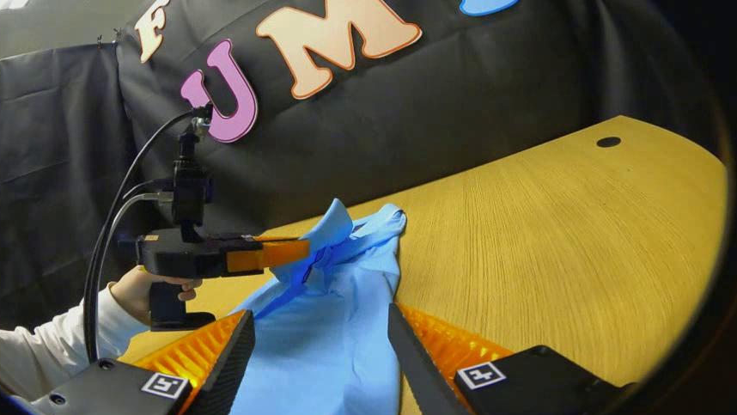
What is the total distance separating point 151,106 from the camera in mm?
718

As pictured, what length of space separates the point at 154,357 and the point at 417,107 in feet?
2.12

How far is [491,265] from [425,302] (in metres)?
0.09

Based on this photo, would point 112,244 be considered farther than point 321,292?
Yes

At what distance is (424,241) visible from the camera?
16.09 inches

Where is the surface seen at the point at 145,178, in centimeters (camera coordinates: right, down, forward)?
(-88.2, -12.4, 83.6)

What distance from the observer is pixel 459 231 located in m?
0.39

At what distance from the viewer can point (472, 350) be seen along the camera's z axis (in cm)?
9.8

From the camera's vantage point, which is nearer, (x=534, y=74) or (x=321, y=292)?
(x=321, y=292)

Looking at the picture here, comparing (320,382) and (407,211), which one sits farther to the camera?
(407,211)

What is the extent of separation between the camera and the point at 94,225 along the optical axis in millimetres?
561

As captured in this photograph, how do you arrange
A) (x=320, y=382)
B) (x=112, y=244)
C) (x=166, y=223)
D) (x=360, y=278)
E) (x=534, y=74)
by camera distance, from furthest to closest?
(x=166, y=223) → (x=112, y=244) → (x=534, y=74) → (x=360, y=278) → (x=320, y=382)

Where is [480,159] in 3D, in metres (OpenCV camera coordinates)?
(0.272, -0.124, 0.616)

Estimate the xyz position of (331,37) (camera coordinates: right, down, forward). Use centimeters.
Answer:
(-6.8, -46.7, 55.1)

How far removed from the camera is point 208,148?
747 millimetres

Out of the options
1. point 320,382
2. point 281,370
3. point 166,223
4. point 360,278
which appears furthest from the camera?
point 166,223

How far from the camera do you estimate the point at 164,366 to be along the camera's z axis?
2.69 inches

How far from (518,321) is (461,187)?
1.255ft

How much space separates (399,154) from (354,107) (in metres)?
0.17

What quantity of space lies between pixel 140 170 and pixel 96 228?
1.180ft

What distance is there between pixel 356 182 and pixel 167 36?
0.92 m

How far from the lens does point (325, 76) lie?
598mm

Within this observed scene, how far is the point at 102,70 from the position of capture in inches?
23.60
